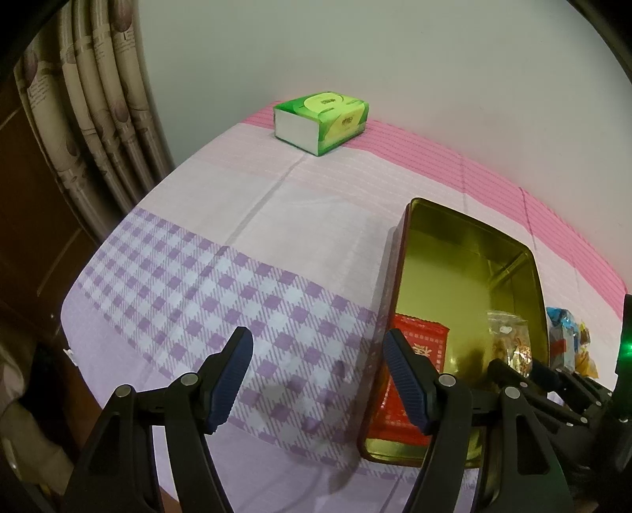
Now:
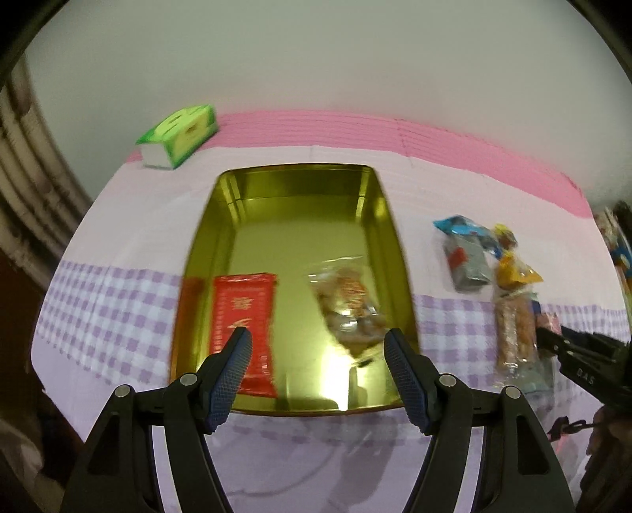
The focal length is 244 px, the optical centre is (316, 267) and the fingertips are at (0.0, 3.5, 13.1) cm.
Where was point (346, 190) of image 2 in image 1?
[493, 256]
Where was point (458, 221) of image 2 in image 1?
[564, 314]
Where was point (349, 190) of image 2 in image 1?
[495, 257]
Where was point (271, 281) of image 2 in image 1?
[445, 334]
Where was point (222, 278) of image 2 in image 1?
[402, 318]
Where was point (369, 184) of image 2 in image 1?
[521, 262]
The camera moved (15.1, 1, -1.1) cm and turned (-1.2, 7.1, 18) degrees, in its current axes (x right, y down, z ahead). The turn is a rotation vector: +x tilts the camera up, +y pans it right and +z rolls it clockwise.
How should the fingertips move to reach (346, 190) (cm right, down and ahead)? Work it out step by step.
Match in image 1: (493, 256)
Lens distortion: too large to triangulate
Depth by eye: about 28.0 cm
Right of the camera: about 3.6 cm
Down from the camera: about -9.3 cm
Offset = (right, down, depth) - fingertips = (3.6, -9.3, 28.0) - (0.0, 3.5, 13.1) = (3.6, -12.8, 14.9) cm
Between the fingers? no
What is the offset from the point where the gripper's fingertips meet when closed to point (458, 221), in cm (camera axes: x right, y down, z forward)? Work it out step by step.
Match in image 1: (564, 314)
Lens distortion: too large to triangulate
Depth by eye: about 24.2 cm
Right of the camera: about 16.3 cm
Down from the camera: about -5.3 cm
Offset = (right, down, depth) - fingertips = (16.3, -5.3, 24.2) - (0.0, 3.5, 13.1) = (16.3, -8.8, 11.1) cm
Between the fingers? no
